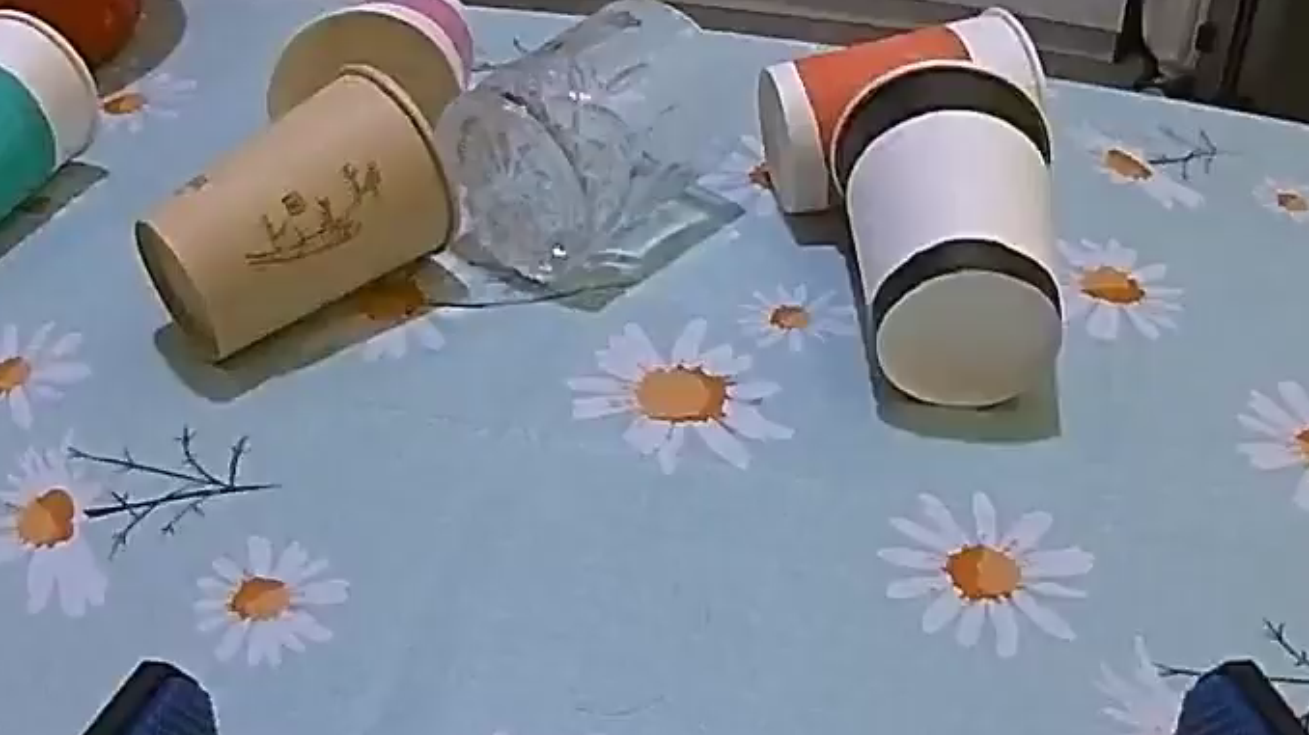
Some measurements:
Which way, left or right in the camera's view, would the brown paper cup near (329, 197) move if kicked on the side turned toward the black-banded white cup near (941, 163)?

left

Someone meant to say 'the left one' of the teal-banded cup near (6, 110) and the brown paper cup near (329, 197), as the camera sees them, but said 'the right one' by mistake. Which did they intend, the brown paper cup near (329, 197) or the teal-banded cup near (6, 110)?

the teal-banded cup

